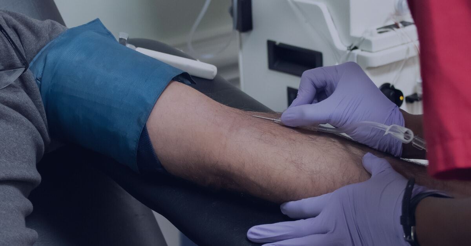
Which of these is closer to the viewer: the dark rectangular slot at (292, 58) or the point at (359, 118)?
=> the point at (359, 118)
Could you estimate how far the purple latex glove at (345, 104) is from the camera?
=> 0.774 m
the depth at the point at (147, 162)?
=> 0.746 m
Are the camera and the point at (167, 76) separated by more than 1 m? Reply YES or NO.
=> NO
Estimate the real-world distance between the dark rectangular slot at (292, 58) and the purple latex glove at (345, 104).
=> 0.395 m
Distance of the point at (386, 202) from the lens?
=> 0.665 m
